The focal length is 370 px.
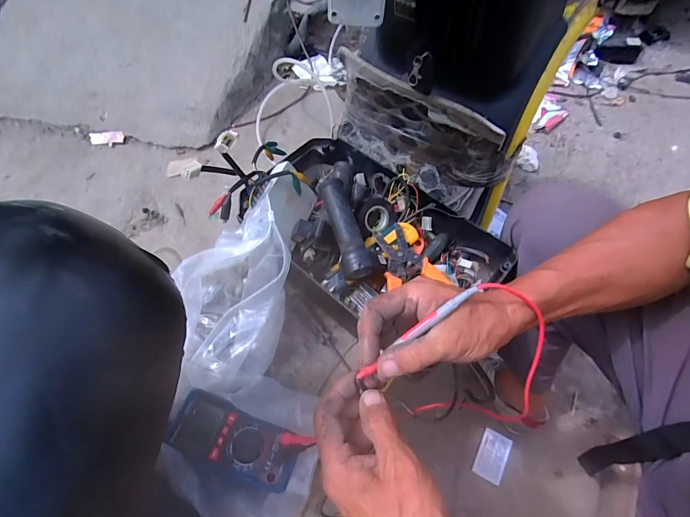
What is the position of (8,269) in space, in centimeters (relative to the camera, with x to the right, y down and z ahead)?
(-14.9, 0.5, 16.4)

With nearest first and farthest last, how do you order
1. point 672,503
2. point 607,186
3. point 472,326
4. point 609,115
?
point 472,326 < point 672,503 < point 607,186 < point 609,115

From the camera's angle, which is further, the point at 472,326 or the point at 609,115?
the point at 609,115

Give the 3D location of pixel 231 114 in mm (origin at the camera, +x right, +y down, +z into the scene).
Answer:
(-356, -453, 1163)

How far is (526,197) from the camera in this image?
460 millimetres

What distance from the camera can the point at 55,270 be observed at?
0.17 meters

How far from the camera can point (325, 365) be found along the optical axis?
478mm

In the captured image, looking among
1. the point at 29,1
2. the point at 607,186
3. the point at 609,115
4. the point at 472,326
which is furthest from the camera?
the point at 29,1

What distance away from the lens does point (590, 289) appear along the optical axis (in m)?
0.34

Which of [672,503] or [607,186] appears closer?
[672,503]

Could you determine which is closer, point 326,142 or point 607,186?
point 326,142

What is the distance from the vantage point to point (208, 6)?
1162mm

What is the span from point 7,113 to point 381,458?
5.135 feet

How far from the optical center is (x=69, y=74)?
1.18 m

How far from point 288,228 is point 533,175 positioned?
32.68 inches

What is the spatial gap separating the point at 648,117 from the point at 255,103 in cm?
122.7

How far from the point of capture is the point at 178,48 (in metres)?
1.18

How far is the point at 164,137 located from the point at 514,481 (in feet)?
4.10

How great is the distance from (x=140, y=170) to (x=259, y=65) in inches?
19.69

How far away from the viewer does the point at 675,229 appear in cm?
34.8

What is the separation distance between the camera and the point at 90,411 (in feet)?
0.57

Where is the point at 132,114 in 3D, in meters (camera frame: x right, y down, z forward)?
(-0.663, -0.449, 1.159)

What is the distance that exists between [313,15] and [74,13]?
80.8cm
